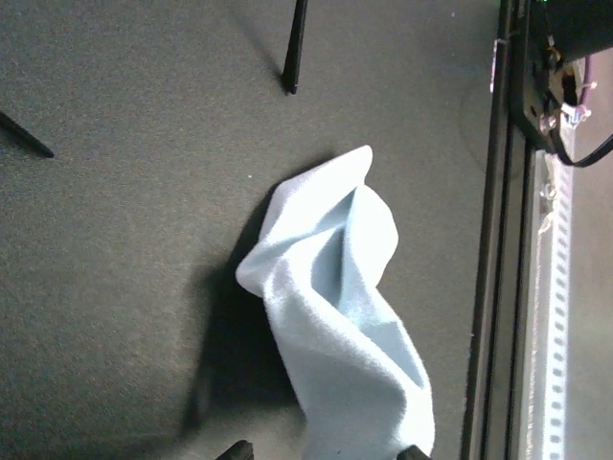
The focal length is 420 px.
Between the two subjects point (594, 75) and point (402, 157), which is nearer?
point (402, 157)

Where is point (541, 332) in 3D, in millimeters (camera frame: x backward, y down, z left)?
(-273, 69, -159)

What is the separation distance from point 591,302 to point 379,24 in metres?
0.31

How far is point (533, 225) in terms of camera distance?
0.940ft

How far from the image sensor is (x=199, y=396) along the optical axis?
121mm

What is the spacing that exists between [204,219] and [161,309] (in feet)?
0.09

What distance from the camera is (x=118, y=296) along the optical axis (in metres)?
0.11

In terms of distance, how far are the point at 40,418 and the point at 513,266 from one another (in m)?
0.26

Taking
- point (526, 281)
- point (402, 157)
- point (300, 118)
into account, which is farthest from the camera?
point (526, 281)

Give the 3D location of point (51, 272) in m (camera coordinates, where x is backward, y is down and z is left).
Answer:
(-0.101, 0.010, 0.061)

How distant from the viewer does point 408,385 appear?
101 millimetres

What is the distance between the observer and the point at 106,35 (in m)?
0.12

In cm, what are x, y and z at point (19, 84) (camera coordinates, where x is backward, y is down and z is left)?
(-10.1, -3.4, 6.8)

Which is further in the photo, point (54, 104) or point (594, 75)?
point (594, 75)

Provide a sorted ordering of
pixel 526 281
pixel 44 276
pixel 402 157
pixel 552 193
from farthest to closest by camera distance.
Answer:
1. pixel 552 193
2. pixel 526 281
3. pixel 402 157
4. pixel 44 276

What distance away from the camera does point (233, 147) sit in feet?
0.45

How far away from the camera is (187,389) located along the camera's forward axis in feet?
0.39

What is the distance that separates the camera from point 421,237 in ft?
0.66

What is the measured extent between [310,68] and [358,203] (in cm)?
5.7

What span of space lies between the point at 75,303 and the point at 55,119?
0.05 m

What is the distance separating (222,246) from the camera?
13.1 centimetres

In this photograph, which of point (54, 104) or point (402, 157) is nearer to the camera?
point (54, 104)

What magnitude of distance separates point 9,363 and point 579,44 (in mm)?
370
